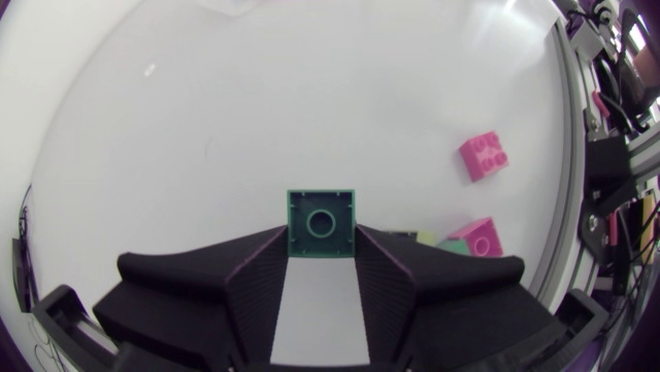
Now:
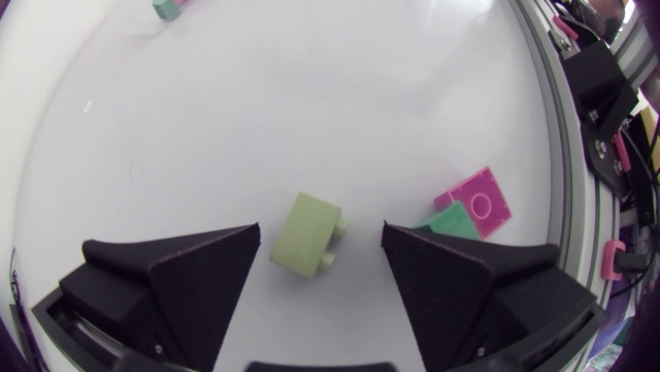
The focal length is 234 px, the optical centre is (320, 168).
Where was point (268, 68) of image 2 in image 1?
[354, 91]
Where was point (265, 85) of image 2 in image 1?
[351, 106]
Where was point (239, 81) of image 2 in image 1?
[327, 95]
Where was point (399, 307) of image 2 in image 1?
hidden
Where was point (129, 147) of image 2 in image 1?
[206, 126]
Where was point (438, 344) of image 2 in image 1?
on the gripper
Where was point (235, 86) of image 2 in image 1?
[323, 99]
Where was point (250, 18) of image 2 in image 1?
[337, 30]
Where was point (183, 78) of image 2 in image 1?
[269, 74]
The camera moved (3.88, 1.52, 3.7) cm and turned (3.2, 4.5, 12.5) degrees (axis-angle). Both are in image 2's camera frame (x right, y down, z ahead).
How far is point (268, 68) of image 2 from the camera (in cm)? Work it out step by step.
In image 1: (354, 91)
Lens distortion: too large to triangulate
Estimated depth ≈ 15.9 cm
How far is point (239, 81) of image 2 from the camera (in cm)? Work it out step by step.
In image 1: (327, 95)
Lens distortion: too large to triangulate
Estimated depth ≈ 15.8 cm
